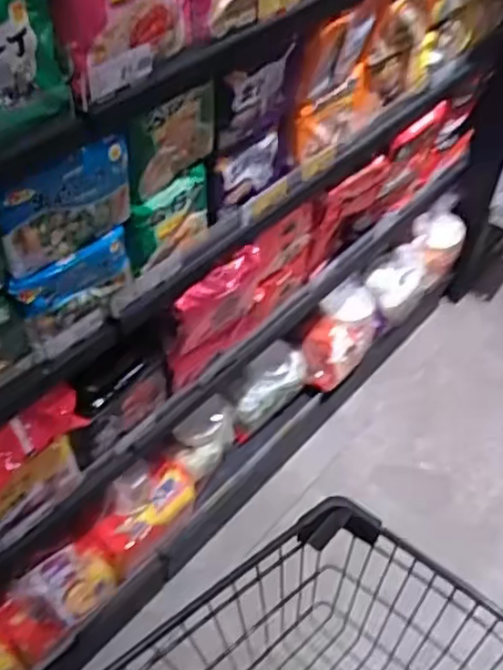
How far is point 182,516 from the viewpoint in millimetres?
1353

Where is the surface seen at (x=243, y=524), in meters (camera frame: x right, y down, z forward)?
(-0.018, 0.429, 1.543)

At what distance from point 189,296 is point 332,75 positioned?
411 mm

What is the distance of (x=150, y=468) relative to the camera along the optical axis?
1314 mm

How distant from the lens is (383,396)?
1.81 m

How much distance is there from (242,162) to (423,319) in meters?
1.13

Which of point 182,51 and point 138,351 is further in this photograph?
point 138,351

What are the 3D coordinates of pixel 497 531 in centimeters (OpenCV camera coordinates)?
(56.3, 45.0, 157.9)

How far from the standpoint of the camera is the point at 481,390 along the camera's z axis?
1875mm

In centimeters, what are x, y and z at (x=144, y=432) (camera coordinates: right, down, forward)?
(-18.3, 16.8, 117.5)

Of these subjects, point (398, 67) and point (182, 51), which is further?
point (398, 67)

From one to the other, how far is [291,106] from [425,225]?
800mm

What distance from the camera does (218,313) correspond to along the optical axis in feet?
3.61

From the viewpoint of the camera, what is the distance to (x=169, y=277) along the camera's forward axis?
1.02m

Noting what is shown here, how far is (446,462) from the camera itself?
1718 mm

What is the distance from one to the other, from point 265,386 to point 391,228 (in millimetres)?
478

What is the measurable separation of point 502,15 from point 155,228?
0.88 m

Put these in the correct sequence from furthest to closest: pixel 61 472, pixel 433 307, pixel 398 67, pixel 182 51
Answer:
pixel 433 307
pixel 398 67
pixel 61 472
pixel 182 51

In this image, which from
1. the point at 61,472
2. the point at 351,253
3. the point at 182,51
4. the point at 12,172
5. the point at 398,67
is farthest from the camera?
the point at 351,253

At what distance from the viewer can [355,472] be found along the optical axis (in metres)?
1.69

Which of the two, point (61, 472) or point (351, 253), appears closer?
point (61, 472)

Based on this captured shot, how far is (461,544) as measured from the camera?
153.0cm

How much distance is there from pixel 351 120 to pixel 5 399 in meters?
0.75
